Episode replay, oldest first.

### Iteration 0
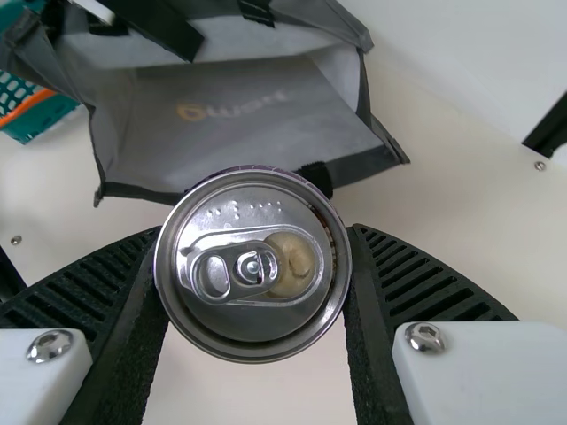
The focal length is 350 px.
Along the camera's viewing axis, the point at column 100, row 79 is 283 millimeters out.

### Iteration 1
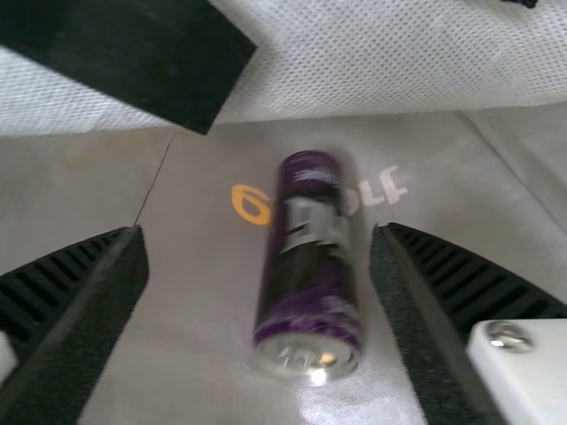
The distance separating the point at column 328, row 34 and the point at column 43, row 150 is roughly 437 millimeters.
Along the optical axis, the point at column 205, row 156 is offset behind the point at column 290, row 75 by 267 millimeters.
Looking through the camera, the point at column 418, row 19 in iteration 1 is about 77 millimeters away.

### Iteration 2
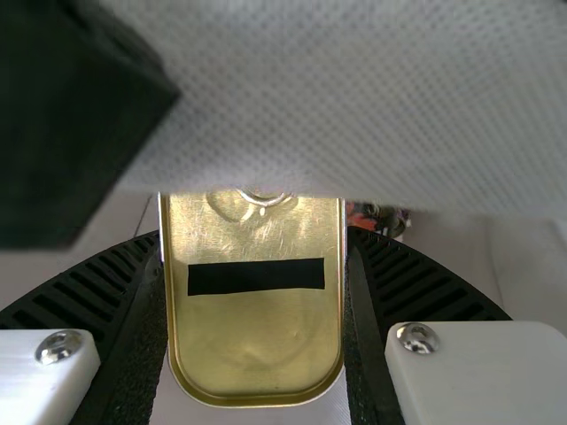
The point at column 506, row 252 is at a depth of 252 millimeters.
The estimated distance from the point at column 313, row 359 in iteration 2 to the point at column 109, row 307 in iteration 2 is 61 millimeters.
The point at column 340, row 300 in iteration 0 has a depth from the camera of 97 millimeters.

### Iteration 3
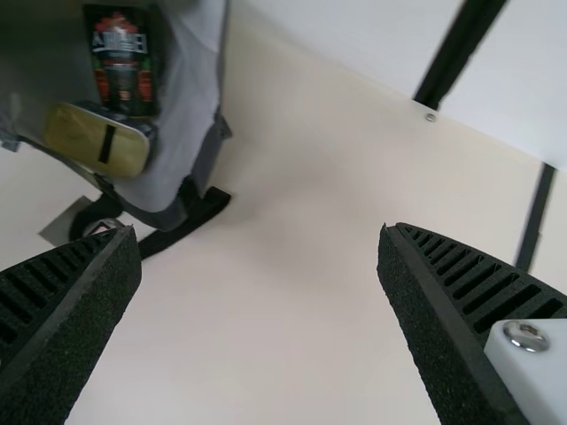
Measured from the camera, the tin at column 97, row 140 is 362 millimeters away.
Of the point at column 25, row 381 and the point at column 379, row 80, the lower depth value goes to the point at column 25, row 381.
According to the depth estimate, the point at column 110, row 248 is 99 millimeters from the camera.
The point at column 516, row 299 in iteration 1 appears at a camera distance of 75 millimeters.
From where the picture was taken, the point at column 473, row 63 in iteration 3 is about 424 millimeters away.
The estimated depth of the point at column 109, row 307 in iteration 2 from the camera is 80 millimeters.
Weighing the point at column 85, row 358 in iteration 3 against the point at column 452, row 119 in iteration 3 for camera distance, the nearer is the point at column 85, row 358 in iteration 3.
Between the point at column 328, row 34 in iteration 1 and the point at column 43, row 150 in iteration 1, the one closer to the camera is the point at column 328, row 34 in iteration 1.
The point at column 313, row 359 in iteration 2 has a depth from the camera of 107 millimeters.
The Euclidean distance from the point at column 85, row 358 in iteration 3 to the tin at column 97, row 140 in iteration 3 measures 336 millimeters.
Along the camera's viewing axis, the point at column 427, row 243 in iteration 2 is 265 millimeters out.
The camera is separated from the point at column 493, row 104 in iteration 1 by 96 millimeters.
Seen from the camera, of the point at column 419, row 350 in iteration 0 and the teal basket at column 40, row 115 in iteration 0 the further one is the teal basket at column 40, row 115 in iteration 0.
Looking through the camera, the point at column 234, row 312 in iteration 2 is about 105 millimeters away.
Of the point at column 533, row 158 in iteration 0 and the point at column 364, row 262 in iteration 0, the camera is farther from the point at column 533, row 158 in iteration 0.
